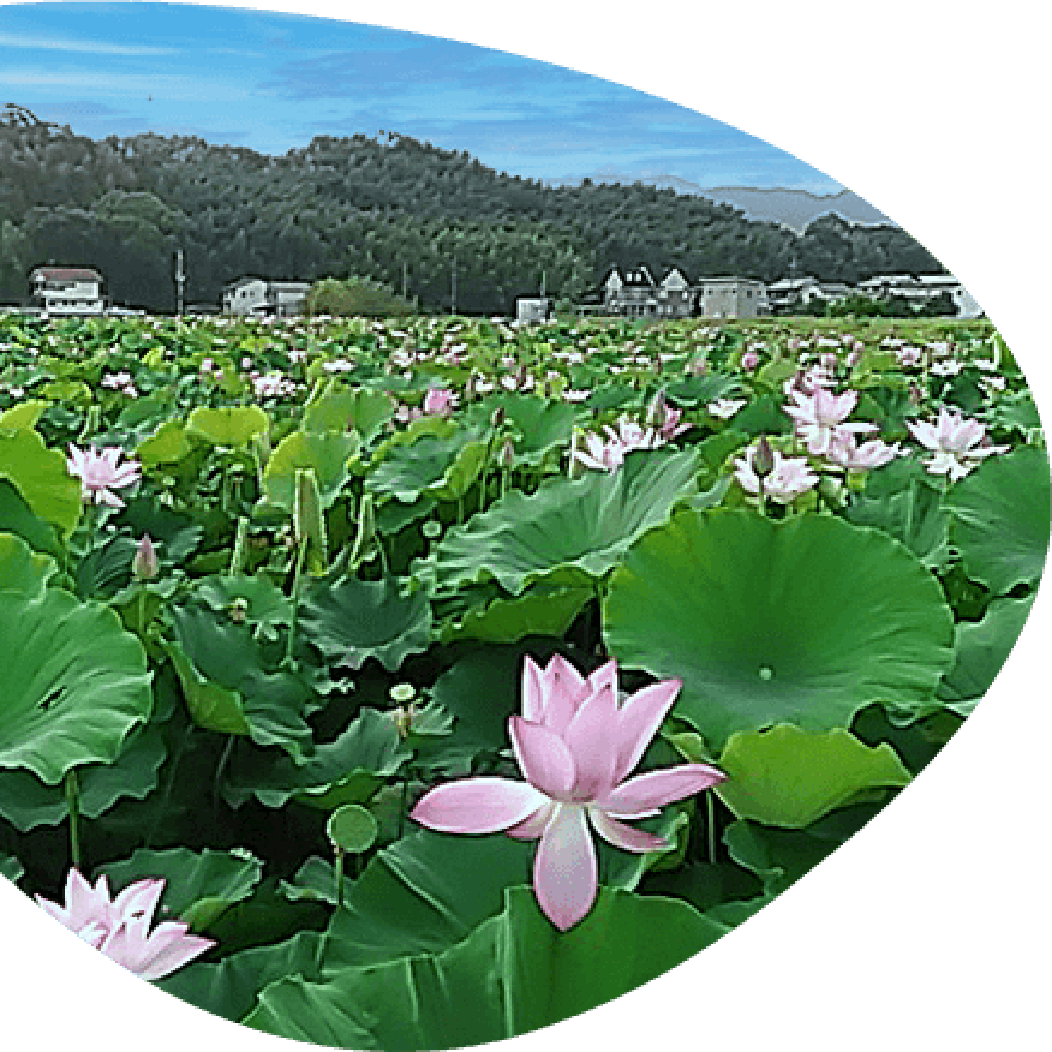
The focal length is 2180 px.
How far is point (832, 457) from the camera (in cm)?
227.4
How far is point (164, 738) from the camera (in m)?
1.934
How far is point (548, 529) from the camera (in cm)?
211.3
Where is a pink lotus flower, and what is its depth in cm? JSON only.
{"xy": [572, 781], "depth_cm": 160.8}
